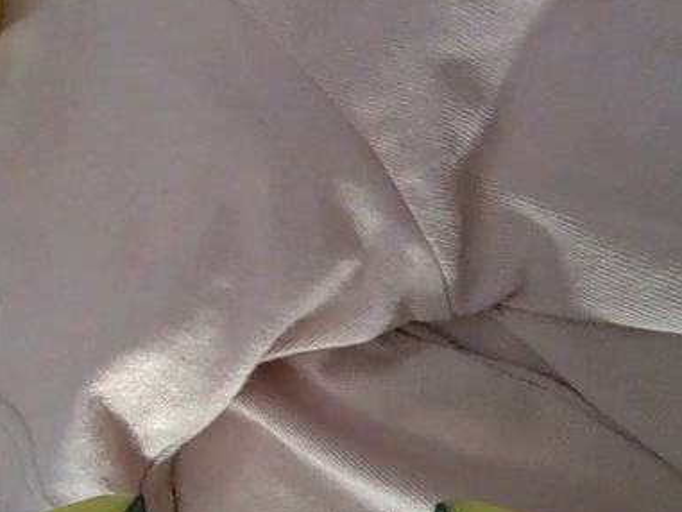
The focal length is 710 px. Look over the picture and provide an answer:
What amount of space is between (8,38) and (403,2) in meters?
0.107

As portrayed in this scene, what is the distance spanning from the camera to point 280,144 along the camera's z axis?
0.144 meters

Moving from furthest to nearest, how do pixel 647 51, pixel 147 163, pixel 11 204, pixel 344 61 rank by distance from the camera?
pixel 11 204 > pixel 147 163 > pixel 344 61 > pixel 647 51

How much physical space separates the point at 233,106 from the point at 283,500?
3.34 inches

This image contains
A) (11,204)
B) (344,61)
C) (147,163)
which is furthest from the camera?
(11,204)

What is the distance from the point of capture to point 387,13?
0.137 meters

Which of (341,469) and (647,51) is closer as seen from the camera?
(647,51)

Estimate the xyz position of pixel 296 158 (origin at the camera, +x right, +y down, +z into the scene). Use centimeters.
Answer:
(-0.9, -1.9, 14.1)

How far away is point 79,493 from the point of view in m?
0.157

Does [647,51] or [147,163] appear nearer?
[647,51]

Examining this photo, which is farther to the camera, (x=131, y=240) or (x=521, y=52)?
(x=131, y=240)

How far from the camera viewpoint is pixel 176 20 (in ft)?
0.515

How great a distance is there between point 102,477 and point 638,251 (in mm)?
120

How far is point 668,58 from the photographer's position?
11.7cm

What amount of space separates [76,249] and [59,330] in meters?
0.021

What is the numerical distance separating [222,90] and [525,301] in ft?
0.252

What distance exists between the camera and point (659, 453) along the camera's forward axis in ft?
0.381

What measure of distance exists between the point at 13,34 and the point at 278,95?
0.272 feet

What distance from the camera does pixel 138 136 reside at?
0.531 ft

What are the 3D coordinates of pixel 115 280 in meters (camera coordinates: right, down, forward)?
(-0.053, 0.006, 0.162)

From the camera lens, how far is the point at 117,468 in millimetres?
155

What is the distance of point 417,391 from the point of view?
13.5cm

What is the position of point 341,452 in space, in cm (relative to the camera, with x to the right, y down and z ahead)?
(0.0, 3.9, 14.0)
